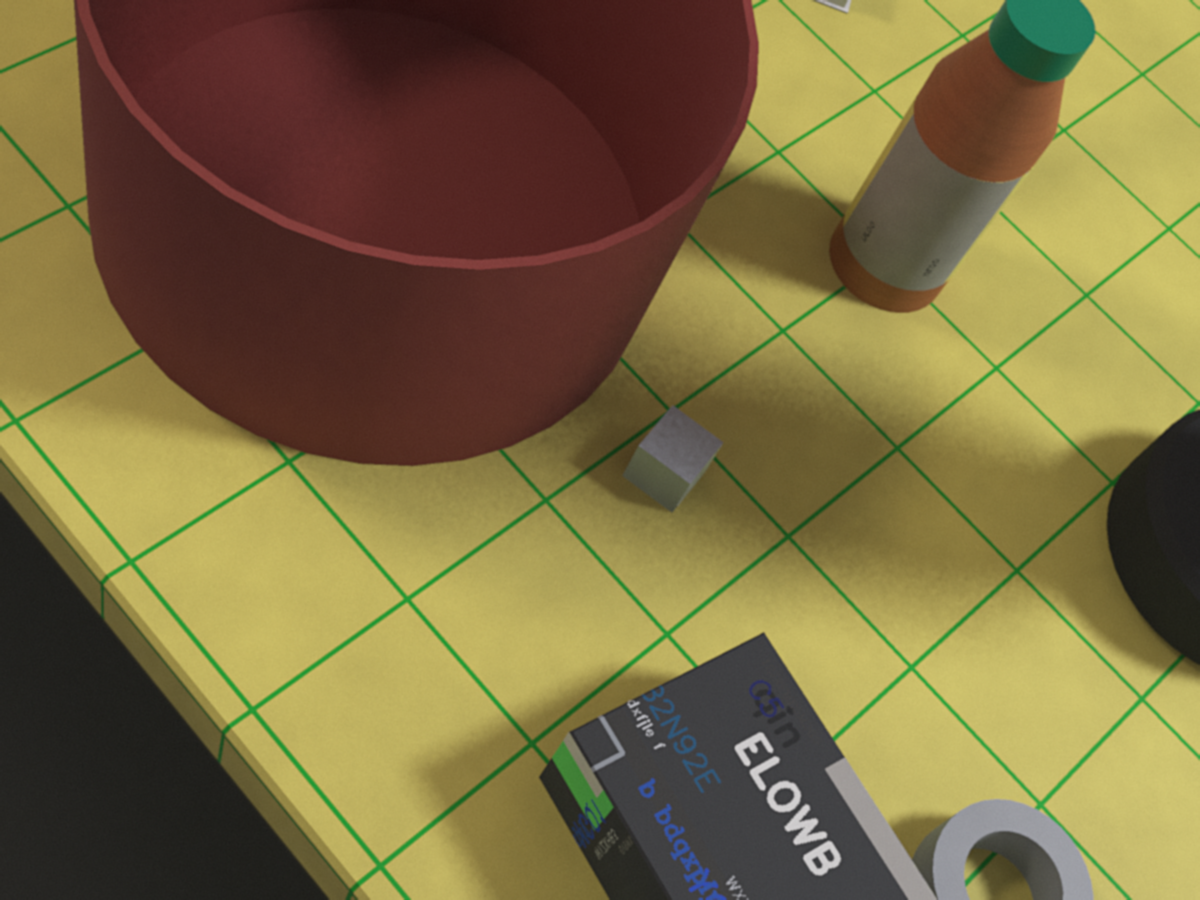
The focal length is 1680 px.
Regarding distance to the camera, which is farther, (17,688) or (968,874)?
(17,688)

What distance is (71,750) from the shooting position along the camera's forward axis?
127.7 cm

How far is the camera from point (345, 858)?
474 mm

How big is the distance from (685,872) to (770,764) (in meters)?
0.042

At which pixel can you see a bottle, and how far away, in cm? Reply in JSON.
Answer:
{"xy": [959, 154], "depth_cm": 54.9}

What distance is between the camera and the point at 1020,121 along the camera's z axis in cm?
53.7

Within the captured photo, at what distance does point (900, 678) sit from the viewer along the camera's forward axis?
0.547 meters

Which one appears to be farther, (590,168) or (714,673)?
(590,168)

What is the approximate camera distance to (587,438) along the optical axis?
0.562 m

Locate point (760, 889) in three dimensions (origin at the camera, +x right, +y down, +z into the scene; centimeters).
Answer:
(4.4, 11.9, 45.7)

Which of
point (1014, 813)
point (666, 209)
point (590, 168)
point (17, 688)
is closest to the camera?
point (666, 209)

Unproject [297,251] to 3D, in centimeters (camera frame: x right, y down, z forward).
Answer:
(-7.9, -5.2, 44.1)

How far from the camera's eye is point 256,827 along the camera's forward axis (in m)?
1.283

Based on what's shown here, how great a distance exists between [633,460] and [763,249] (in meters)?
0.117

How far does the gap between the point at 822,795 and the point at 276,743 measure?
0.516 feet

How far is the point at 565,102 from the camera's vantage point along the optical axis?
2.057 ft

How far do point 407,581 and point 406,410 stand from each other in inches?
2.14

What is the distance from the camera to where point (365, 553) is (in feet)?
1.711
